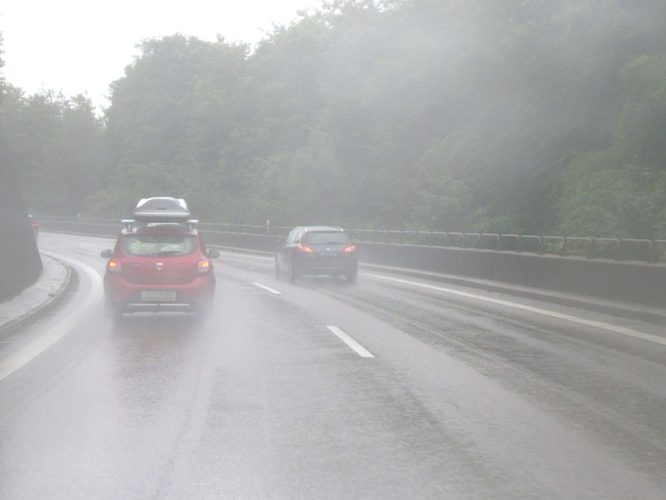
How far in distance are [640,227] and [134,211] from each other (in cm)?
2327

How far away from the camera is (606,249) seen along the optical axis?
45595mm

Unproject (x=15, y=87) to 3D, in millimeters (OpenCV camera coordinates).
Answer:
(-11240, -5680, 59541)

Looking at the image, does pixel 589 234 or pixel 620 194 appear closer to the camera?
pixel 620 194

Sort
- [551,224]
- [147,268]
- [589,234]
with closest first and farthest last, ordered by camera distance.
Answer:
[147,268]
[589,234]
[551,224]

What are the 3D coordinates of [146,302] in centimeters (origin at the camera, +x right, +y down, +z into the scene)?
(-273, 76, 2481)

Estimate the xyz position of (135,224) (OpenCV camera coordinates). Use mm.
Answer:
(-3000, -395, 25675)

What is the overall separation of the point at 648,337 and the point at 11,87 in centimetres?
4001

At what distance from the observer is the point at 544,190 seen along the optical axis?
233ft

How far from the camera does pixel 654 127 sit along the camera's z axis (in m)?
50.0

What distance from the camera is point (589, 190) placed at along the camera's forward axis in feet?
178

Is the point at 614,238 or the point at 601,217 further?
the point at 601,217

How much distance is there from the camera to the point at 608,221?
46198 millimetres

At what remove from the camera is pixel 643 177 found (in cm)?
4680

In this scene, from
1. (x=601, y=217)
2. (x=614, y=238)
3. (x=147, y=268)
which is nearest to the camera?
(x=147, y=268)

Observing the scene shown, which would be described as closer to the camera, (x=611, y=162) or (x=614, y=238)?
(x=614, y=238)

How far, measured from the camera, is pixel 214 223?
85.0 feet

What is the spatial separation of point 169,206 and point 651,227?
22.9 meters

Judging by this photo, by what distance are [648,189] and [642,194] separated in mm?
1039

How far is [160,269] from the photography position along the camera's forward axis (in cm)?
2482

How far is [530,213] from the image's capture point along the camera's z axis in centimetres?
6996

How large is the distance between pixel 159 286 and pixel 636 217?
81.9 feet

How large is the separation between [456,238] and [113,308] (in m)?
41.8
